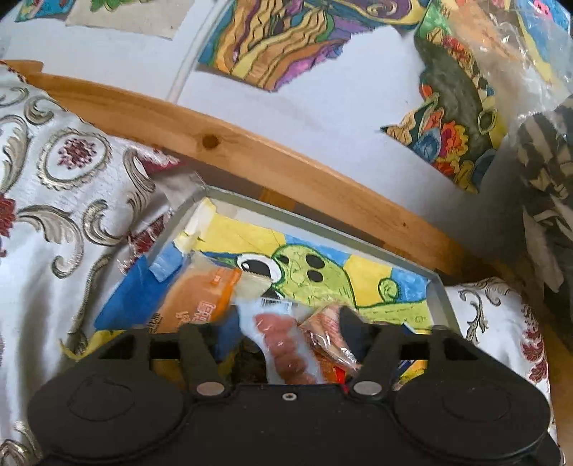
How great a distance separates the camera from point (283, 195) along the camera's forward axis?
33.4cm

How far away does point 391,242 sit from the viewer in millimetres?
371

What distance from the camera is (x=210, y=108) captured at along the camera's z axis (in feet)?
1.102

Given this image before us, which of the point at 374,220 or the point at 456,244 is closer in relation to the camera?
the point at 374,220

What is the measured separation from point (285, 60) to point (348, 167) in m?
0.187

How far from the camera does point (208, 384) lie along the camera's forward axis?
2.39 inches

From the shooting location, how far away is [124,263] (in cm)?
20.7

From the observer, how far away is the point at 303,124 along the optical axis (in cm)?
35.8

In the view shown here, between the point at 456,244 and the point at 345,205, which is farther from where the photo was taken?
the point at 456,244

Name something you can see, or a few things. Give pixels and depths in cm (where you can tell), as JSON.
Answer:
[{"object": "sausage pack", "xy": [283, 344]}, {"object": "wooden rail", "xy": [287, 172], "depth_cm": 32.2}, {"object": "shallow grey tray", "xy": [442, 298], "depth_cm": 32.9}]

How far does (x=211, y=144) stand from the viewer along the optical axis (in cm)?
29.8

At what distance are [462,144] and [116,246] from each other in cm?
51.9

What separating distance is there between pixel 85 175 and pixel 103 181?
0.76 inches

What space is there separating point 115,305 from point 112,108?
0.262 meters

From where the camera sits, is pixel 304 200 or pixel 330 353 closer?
pixel 330 353

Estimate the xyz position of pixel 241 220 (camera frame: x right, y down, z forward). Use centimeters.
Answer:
(-6.0, -3.2, 32.4)

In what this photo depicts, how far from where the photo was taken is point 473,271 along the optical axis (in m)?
0.412

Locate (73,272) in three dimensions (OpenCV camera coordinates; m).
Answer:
(-0.160, 0.019, 0.150)
